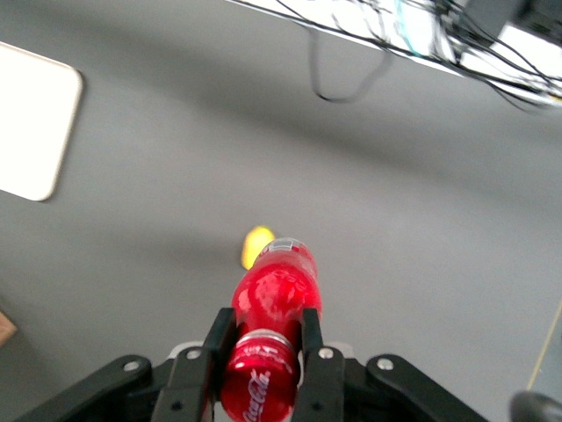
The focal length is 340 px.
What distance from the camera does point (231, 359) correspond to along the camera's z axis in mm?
123

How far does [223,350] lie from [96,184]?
0.635m

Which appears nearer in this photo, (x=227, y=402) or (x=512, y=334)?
(x=227, y=402)

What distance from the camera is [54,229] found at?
65.8cm

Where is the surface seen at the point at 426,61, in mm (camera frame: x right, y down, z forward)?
(257, -273, 611)

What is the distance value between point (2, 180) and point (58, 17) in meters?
0.331

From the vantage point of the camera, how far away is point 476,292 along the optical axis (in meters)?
0.638

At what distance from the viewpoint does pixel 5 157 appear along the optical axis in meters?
0.651

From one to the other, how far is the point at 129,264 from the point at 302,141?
1.345 ft

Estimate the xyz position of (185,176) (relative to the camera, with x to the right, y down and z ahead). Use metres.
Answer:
(-0.188, -0.066, 0.642)

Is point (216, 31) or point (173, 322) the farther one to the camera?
point (173, 322)

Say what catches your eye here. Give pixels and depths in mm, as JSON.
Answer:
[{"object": "coke bottle", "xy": [274, 300], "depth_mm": 156}]

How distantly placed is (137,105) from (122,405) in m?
0.640

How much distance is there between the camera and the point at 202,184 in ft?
2.105

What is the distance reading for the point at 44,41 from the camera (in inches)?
24.93

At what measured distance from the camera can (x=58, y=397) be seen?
90 millimetres

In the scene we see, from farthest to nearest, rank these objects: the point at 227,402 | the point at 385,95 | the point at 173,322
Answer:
the point at 173,322 → the point at 385,95 → the point at 227,402

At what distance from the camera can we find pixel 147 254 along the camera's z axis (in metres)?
0.655
